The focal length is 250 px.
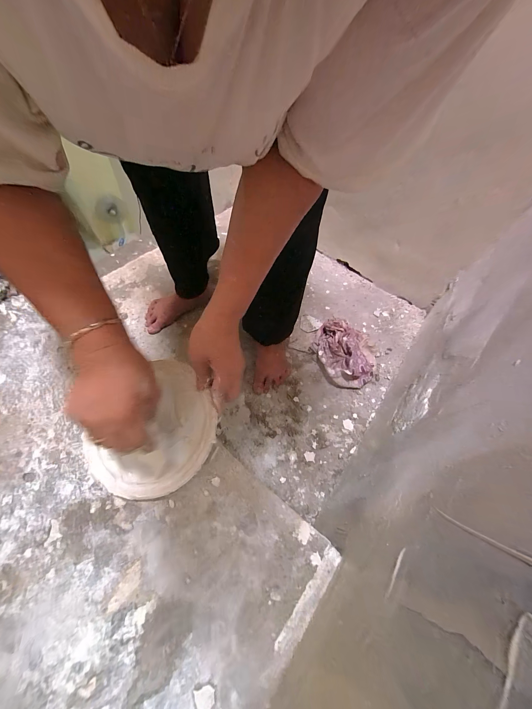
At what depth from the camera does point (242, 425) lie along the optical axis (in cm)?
62.0

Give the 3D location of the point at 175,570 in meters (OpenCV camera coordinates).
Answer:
(-0.106, 0.252, 0.294)

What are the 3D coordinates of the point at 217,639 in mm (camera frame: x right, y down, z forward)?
(-51, 300, 265)

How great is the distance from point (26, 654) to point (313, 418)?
1.776 feet

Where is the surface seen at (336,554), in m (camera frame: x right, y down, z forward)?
(0.086, 0.243, 0.305)

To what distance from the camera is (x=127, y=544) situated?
11.82 inches

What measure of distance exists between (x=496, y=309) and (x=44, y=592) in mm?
677

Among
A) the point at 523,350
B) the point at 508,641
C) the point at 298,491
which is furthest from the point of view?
the point at 298,491

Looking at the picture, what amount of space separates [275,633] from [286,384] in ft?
1.51

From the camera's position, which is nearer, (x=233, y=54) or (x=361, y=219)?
(x=233, y=54)

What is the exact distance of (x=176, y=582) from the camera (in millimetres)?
288

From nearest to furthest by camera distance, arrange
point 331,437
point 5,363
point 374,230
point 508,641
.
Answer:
point 508,641, point 5,363, point 331,437, point 374,230

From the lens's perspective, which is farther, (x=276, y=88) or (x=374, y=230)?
(x=374, y=230)

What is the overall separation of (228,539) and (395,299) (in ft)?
2.65

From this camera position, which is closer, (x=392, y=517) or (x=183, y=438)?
(x=392, y=517)

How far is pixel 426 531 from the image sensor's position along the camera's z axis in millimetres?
202

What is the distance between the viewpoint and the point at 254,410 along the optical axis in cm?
63.8

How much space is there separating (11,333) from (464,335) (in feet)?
2.44

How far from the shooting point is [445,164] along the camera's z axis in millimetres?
645

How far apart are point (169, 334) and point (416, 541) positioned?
2.304 ft

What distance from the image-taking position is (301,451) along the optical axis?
0.59 meters

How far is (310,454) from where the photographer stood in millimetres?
588

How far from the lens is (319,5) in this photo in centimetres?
12.3
